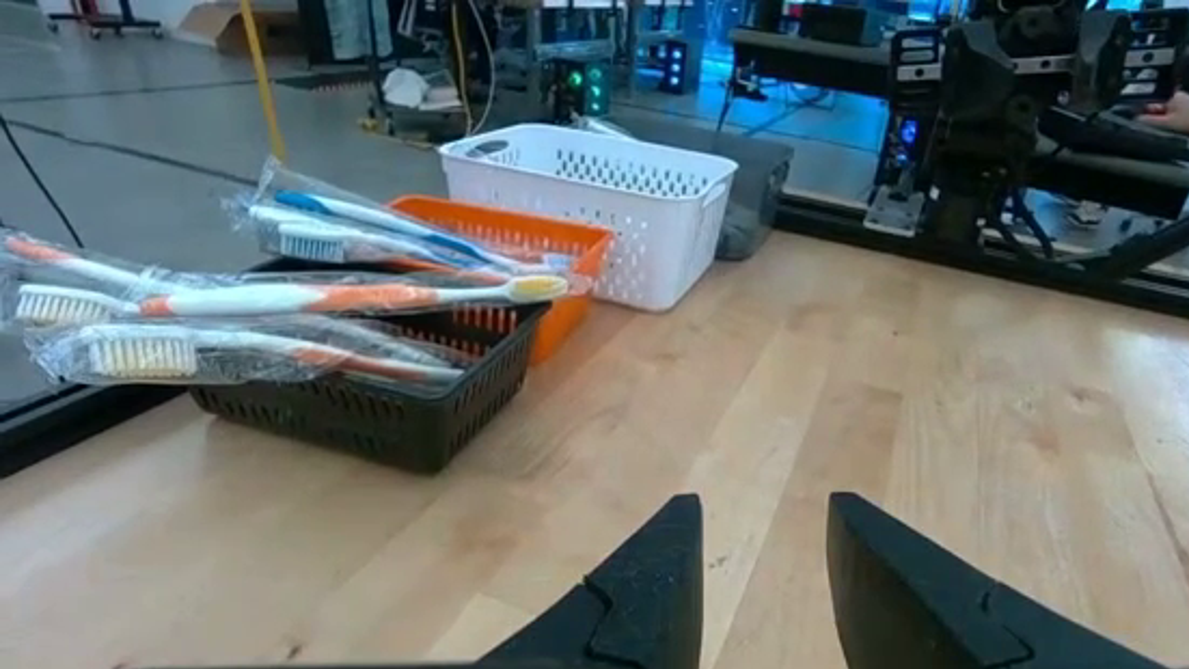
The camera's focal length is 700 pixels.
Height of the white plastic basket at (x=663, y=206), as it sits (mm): 87
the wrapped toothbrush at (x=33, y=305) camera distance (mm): 281
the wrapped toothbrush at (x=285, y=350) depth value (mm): 281
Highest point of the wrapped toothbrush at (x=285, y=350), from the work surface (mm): 64
